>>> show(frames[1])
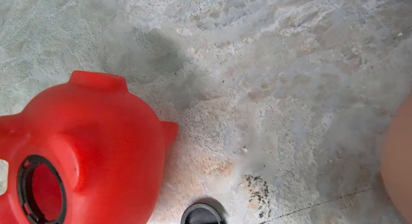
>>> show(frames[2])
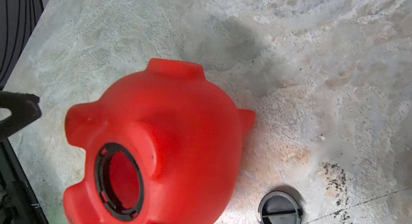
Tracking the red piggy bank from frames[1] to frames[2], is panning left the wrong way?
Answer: yes
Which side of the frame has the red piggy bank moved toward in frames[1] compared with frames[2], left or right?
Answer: left
